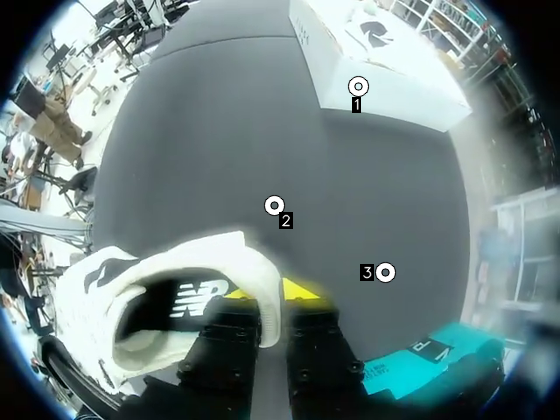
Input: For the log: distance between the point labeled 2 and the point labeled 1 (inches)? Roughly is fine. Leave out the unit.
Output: 7
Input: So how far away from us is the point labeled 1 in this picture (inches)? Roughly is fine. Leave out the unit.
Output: 7
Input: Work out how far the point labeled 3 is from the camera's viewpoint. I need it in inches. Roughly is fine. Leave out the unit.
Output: 8
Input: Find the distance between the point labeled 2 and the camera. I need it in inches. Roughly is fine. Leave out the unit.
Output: 8
